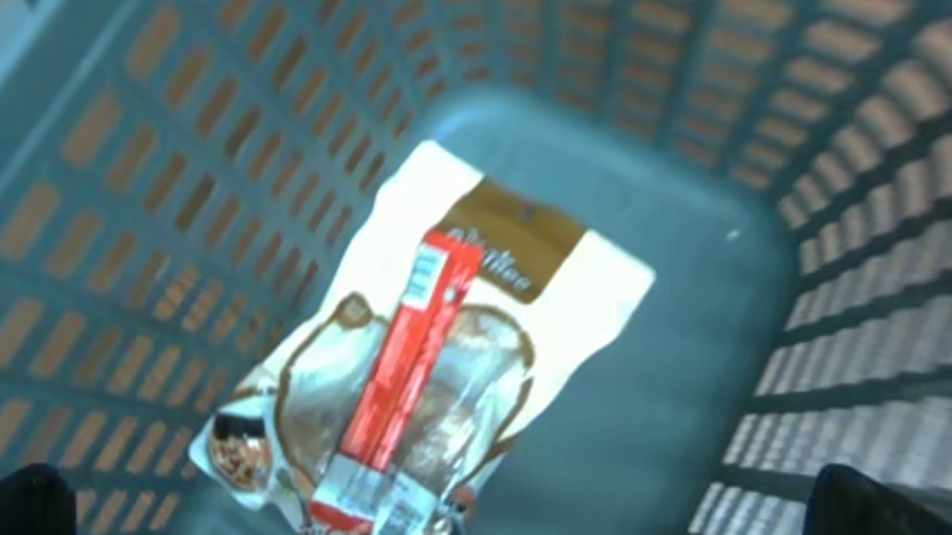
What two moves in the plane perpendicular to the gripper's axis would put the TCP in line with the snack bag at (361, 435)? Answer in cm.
3.1 cm to the left and 17.1 cm down.
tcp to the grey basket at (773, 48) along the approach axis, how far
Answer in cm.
22.4 cm.
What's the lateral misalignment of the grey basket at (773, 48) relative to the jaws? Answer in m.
0.139 m to the right.
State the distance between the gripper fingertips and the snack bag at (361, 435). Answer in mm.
274 mm.
